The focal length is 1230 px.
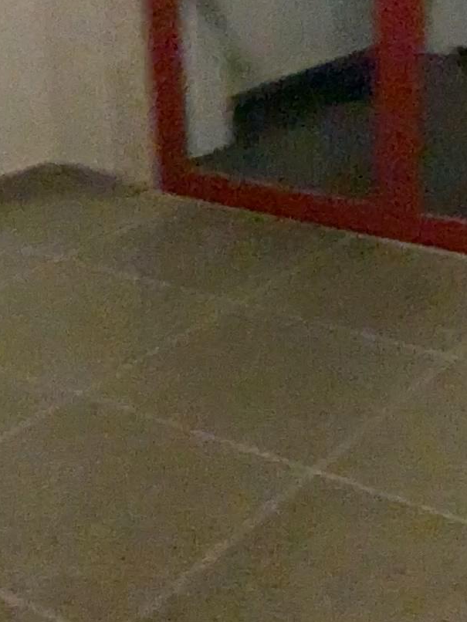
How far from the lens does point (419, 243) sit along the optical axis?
3901 mm

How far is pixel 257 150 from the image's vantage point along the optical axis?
4878 millimetres

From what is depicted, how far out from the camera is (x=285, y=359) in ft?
10.8

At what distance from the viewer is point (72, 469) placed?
2.84m

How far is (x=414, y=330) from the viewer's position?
3.42 metres

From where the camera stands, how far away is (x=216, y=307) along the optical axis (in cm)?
363

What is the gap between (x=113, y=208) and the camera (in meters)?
4.44

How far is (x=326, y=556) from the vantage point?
2.48 meters

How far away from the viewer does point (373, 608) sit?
232 cm
